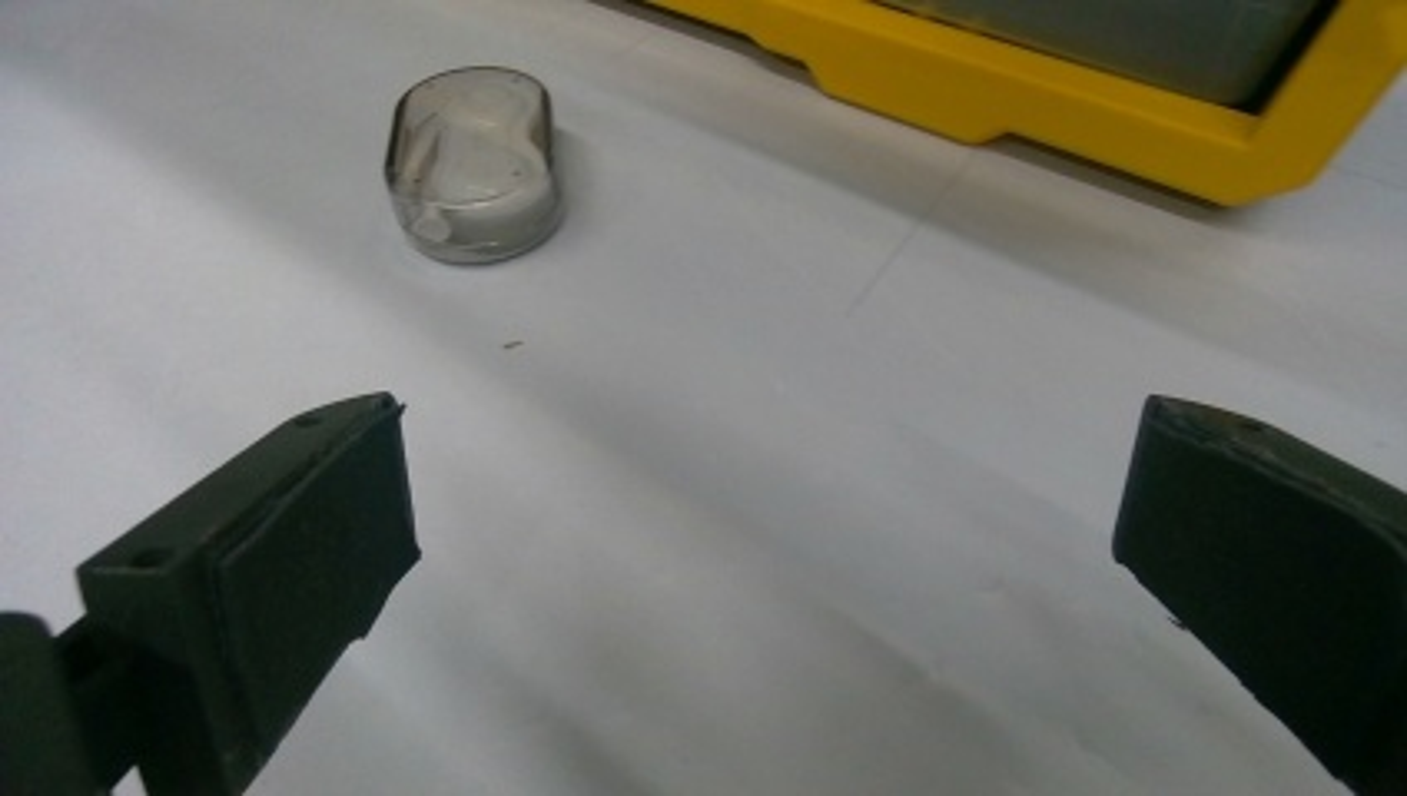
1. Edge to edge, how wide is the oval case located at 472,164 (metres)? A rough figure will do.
0.04 metres
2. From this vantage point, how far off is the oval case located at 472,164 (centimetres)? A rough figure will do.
17 centimetres
